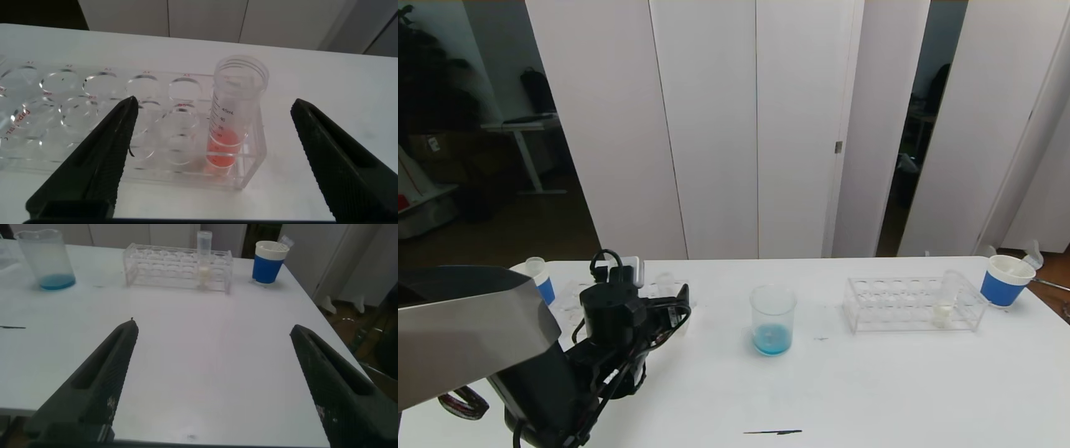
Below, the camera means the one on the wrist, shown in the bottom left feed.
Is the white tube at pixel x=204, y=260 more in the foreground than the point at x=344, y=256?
Yes.

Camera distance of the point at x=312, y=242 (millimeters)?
1370mm.

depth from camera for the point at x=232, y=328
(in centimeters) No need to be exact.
About 37cm.

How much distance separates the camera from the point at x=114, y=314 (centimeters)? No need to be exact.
That's 38cm.

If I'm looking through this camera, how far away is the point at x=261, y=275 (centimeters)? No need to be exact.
It's roughly 49cm from the lens.

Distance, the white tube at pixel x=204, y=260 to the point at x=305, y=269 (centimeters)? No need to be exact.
Estimated: 135cm.

